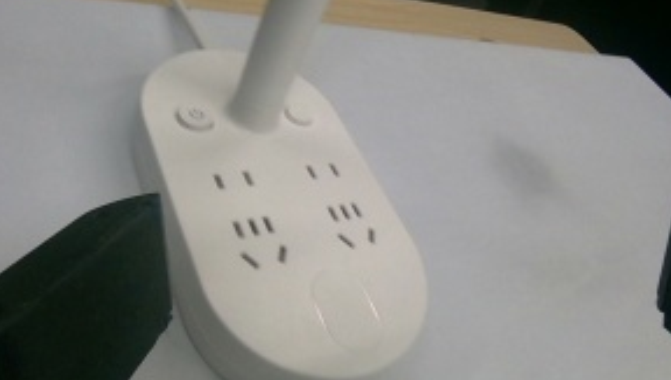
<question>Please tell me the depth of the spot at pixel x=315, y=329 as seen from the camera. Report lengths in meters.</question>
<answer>Estimated at 0.183 meters.</answer>
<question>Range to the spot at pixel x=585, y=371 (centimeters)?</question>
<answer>It's 26.3 centimeters away.</answer>
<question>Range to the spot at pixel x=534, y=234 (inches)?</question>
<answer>12.7 inches.</answer>
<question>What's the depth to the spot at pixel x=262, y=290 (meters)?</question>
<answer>Its depth is about 0.185 meters.</answer>
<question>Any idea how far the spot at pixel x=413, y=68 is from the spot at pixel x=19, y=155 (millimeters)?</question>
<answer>Close to 276 millimeters.</answer>
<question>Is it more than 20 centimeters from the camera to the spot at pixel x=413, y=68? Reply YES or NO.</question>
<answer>YES</answer>
